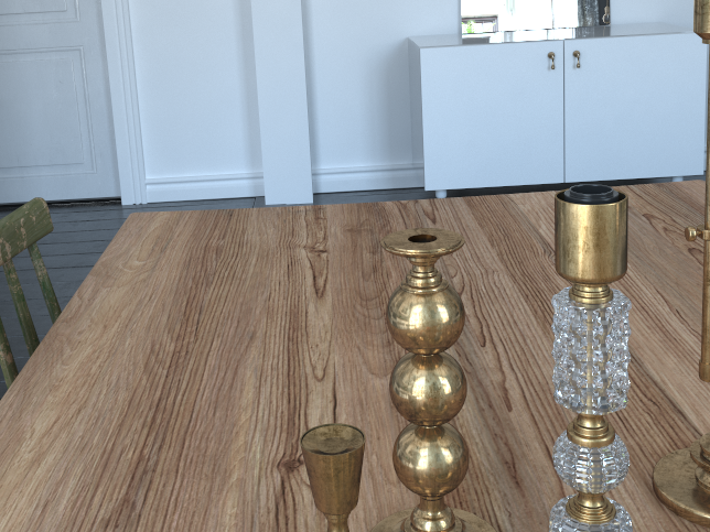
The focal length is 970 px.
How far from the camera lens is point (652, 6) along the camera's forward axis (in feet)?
14.8

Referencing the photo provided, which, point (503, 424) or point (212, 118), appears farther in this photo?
point (212, 118)

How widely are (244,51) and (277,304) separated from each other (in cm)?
344

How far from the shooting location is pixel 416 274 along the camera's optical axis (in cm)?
66

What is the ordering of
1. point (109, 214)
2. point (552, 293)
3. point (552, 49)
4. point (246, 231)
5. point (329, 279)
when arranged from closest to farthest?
1. point (552, 293)
2. point (329, 279)
3. point (246, 231)
4. point (552, 49)
5. point (109, 214)

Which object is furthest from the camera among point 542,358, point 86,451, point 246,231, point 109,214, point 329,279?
point 109,214

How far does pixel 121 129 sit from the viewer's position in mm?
4556

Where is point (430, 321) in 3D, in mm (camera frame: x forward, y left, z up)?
(652, -50, -36)

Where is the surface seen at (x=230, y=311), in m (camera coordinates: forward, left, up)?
(1.23, 0.16, -0.06)

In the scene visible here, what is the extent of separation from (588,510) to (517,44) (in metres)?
3.62

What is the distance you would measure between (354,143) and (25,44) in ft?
5.37

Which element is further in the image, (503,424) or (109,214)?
(109,214)

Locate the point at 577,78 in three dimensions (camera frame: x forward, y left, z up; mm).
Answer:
(4043, -934, 787)

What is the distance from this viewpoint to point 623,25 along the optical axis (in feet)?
25.0

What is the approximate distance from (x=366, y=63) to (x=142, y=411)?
147 inches

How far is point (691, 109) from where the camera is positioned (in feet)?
13.5

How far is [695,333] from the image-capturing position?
1105 mm

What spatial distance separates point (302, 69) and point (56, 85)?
3.98 feet

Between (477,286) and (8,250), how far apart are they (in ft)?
2.07

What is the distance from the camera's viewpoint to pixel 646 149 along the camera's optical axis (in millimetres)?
4151

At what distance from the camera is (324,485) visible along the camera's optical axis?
624 millimetres

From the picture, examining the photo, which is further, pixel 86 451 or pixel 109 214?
pixel 109 214

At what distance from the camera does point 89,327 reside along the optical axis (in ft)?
3.92
